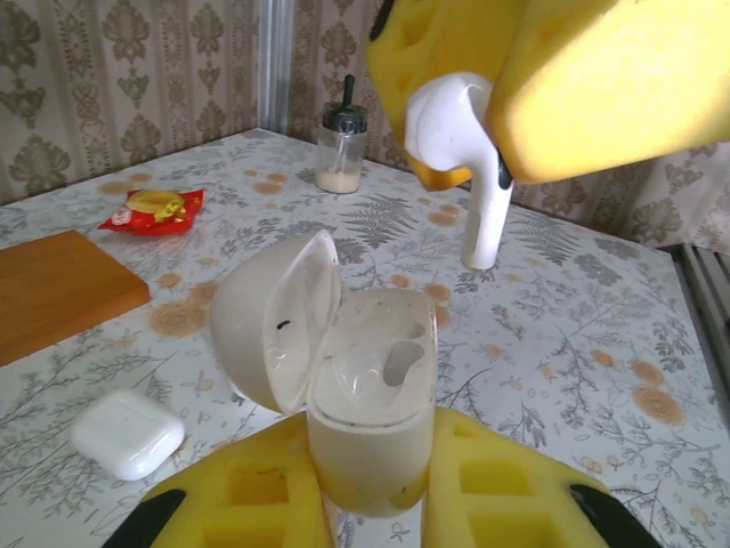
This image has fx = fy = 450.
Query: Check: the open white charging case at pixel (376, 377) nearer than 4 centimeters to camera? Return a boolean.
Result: False
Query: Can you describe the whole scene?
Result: One yellow gripper holds an open white earbud case at the front, while another yellow gripper holds a white earbud at the upper right. On the floral-patterned table are a closed white case, a wooden board, a red and yellow packet and a glass jar with a dark lid. Patterned beige wallpaper covers the walls behind.
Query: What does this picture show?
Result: Yellow grippers hold an open white earbud case and a white earbud above a table with a floral pattern.
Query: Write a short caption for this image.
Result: Yellow grippers handling a white earbud and its open case.
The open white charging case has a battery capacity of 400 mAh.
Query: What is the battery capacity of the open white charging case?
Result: 400 mAh
